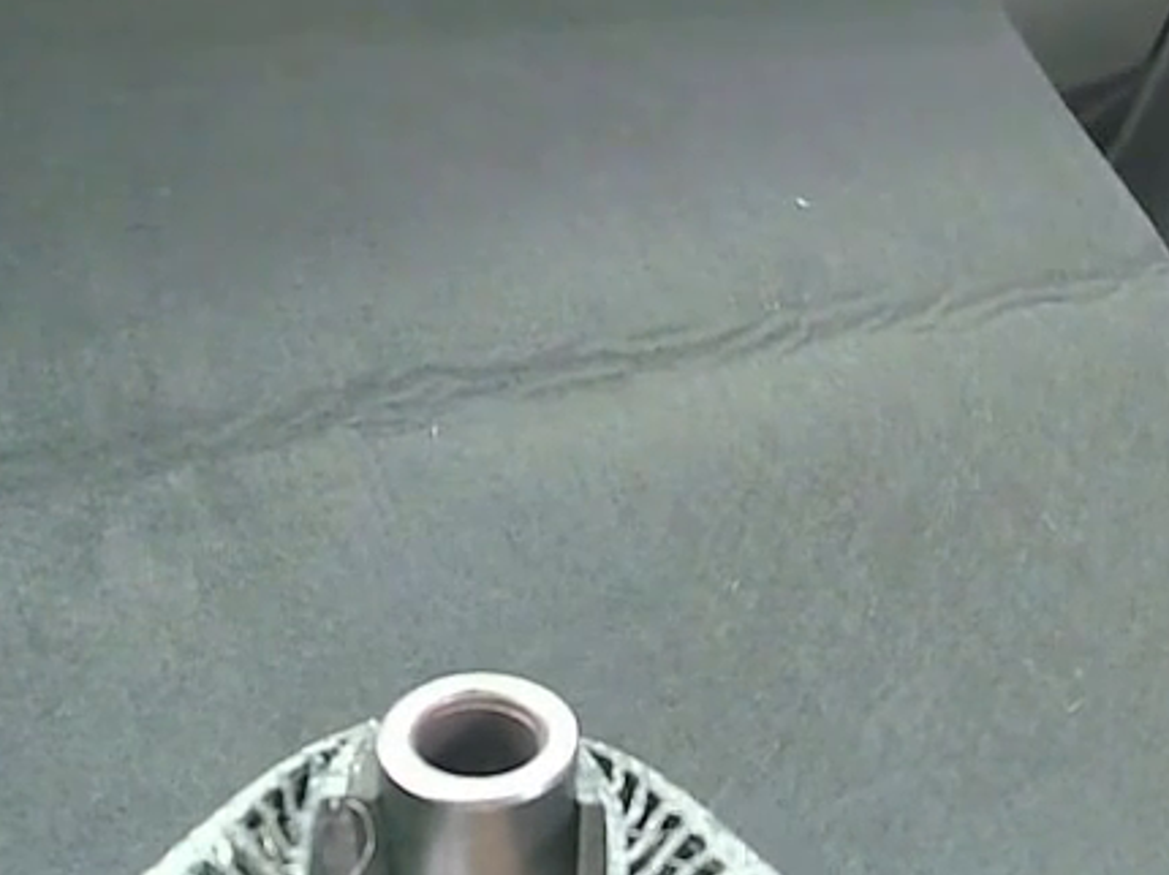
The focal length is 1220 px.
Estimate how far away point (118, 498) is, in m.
0.309
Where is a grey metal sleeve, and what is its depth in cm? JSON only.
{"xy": [474, 865], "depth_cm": 12.2}
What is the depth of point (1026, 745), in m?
0.362
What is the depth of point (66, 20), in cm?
37.4
